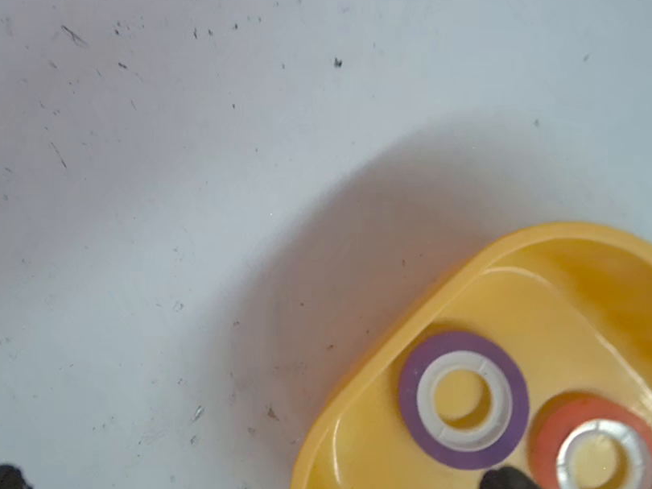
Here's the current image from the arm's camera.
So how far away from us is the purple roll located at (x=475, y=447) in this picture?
23.5 cm
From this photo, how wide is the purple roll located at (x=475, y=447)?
5.4 cm
